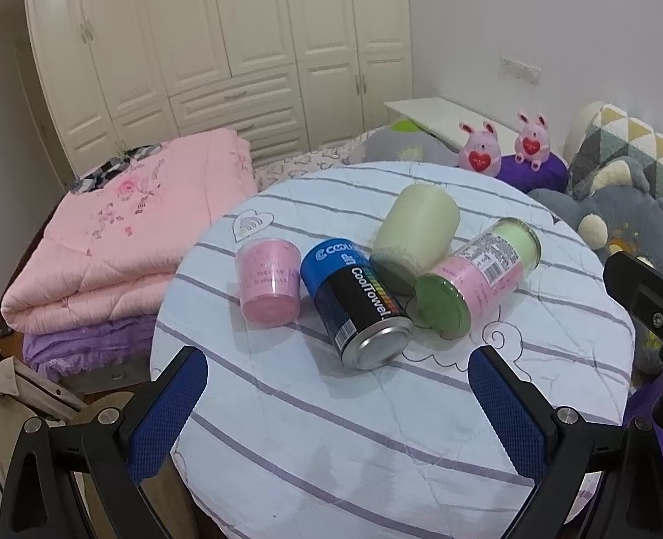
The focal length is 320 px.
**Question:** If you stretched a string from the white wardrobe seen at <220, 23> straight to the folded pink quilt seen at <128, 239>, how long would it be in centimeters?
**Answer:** About 132.9 cm

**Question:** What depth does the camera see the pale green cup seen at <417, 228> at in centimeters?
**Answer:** About 28.1 cm

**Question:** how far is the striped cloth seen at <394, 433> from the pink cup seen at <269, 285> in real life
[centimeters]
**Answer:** About 15.7 cm

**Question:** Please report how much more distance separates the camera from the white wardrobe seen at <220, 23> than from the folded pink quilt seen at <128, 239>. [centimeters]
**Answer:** About 52.5 cm

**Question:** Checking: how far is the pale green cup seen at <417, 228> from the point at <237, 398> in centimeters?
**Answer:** About 21.7 cm

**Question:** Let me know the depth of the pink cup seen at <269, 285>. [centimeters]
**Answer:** About 26.4 cm

